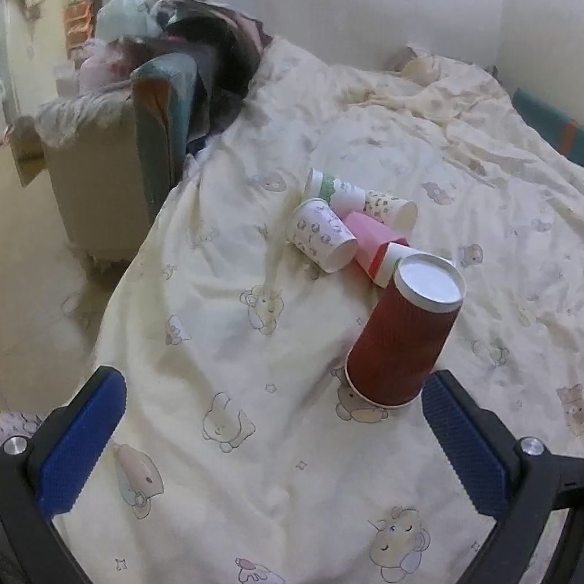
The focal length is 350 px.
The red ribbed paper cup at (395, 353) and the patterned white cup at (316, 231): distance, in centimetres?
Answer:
18.2 centimetres
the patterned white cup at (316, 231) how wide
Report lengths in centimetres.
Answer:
5.9 centimetres
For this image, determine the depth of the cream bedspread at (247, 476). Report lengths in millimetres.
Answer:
217 millimetres
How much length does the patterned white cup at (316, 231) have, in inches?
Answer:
3.6 inches
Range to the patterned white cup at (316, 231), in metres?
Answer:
0.399 metres
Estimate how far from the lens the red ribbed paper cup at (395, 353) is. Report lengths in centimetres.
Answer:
26.5 centimetres
